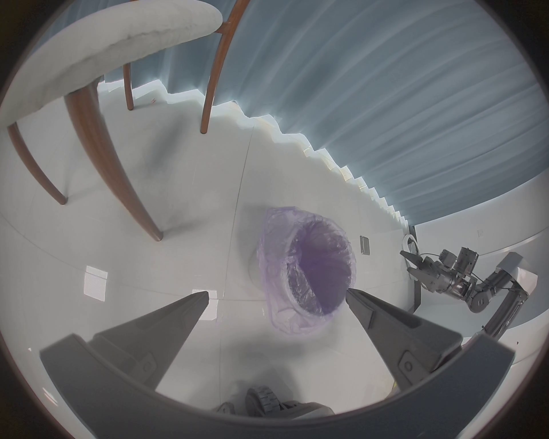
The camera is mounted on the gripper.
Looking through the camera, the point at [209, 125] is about 517 mm away.
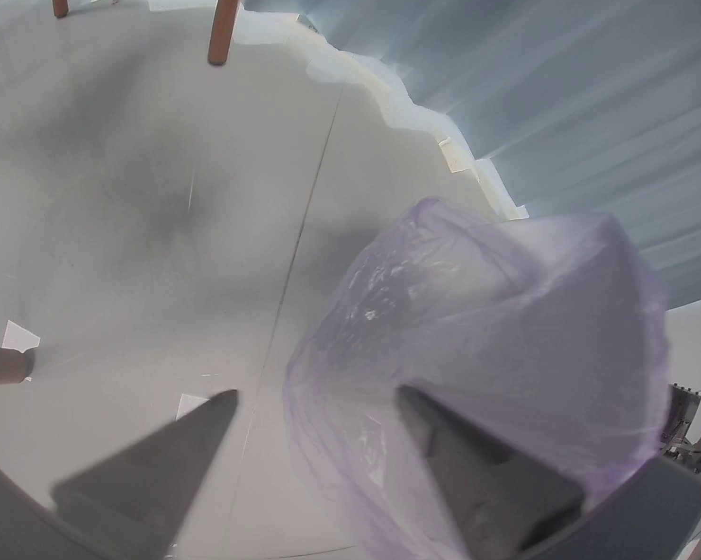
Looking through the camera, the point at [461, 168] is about 536 mm away.
